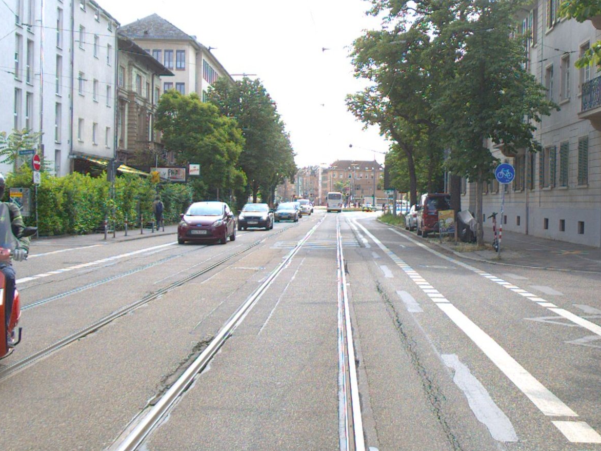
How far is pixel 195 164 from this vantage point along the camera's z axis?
68.6m

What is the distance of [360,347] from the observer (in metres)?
8.89

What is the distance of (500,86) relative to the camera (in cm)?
2864

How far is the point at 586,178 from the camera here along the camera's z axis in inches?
1170

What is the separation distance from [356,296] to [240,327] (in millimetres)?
3802

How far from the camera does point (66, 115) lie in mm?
51766

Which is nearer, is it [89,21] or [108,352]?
[108,352]

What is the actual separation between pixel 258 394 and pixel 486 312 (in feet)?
19.3

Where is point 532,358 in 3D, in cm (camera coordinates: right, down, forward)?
(231, 127, 817)

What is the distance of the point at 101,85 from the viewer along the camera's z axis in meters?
59.1

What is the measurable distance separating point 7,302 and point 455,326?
215 inches

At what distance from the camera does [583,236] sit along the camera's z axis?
29.9 meters

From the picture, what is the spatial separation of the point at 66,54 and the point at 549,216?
31.6 metres

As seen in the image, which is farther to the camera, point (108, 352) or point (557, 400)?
point (108, 352)

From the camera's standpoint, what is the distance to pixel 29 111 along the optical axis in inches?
1823

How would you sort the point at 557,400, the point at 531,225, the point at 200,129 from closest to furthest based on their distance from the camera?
the point at 557,400 < the point at 531,225 < the point at 200,129

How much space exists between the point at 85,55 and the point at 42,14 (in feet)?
27.5

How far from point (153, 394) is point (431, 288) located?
356 inches

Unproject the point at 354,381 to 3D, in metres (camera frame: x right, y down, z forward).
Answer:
(0.47, 1.31, 7.31)

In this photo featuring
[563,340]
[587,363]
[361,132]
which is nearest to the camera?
[587,363]

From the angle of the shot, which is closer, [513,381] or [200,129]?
[513,381]

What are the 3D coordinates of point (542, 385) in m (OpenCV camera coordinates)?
(2.05, 1.29, 6.93)

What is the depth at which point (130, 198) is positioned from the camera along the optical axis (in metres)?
44.0
